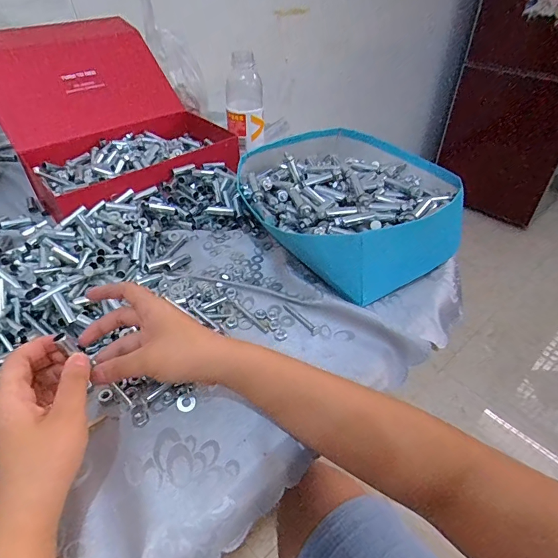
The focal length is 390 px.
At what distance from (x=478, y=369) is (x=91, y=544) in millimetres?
1413

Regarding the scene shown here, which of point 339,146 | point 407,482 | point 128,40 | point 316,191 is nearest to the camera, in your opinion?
point 407,482

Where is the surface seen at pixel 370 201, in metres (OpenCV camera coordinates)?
(0.113, -0.095, 0.473)

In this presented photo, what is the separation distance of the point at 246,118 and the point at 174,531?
60.1cm

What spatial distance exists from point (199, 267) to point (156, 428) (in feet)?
0.729

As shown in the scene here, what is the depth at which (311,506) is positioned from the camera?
539 mm

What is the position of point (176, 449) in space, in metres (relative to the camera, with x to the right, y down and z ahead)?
(-0.088, 0.147, 0.334)

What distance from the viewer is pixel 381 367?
0.409m

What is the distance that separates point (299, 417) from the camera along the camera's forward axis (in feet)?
1.038

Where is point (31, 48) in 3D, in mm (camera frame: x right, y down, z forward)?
(-425, -395, 662)

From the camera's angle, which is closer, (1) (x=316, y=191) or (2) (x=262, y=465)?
(2) (x=262, y=465)

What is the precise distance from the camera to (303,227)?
456mm

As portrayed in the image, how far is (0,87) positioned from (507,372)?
5.264 feet

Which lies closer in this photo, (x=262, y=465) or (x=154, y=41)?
(x=262, y=465)

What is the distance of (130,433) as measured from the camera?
1.123 ft

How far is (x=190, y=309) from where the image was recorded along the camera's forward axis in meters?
0.430

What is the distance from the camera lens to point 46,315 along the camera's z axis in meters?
0.421

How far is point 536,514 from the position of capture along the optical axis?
0.858ft

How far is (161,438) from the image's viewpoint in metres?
0.340

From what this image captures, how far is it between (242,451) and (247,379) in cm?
6.8

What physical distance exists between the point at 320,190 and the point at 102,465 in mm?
385

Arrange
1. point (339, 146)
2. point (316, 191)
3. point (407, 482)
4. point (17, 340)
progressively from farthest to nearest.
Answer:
point (339, 146) > point (316, 191) > point (17, 340) > point (407, 482)
